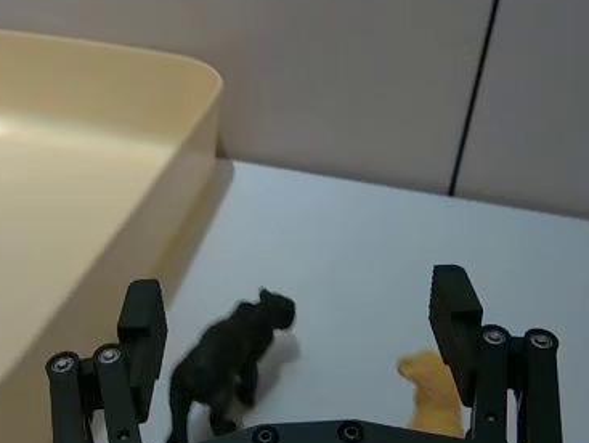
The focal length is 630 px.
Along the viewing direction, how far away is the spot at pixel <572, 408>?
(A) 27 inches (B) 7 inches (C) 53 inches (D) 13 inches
D
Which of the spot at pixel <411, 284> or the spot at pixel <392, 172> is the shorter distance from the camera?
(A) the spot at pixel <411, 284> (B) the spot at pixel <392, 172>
A
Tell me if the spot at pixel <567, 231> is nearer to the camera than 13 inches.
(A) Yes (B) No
B
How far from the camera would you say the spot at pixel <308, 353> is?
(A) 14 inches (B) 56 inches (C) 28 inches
A
